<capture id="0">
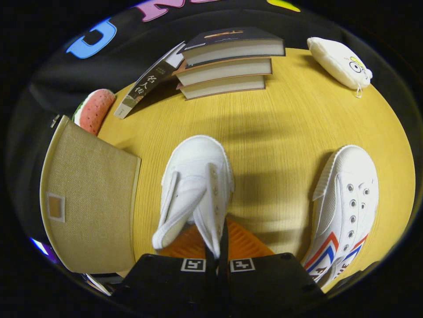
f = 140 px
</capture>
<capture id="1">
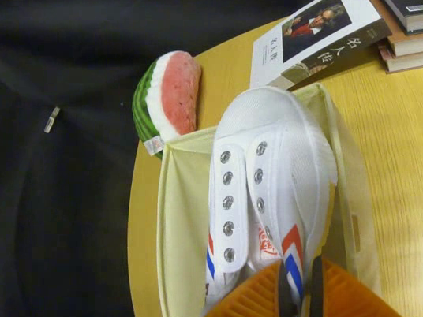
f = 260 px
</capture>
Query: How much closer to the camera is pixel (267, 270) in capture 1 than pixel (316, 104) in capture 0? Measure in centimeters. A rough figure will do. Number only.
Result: 6
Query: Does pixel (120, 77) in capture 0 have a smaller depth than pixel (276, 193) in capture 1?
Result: No
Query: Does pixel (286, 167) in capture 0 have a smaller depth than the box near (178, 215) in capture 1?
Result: Yes
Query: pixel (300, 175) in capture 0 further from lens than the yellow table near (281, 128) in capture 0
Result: No
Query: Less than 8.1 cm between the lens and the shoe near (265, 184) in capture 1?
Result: No
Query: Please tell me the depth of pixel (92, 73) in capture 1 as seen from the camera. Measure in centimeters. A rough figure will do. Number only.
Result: 80
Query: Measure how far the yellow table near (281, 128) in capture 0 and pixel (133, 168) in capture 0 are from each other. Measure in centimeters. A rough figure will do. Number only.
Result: 26
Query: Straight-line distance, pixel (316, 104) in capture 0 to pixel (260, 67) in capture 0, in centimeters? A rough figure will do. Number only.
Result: 12
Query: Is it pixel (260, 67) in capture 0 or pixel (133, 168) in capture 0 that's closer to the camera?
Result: pixel (260, 67) in capture 0
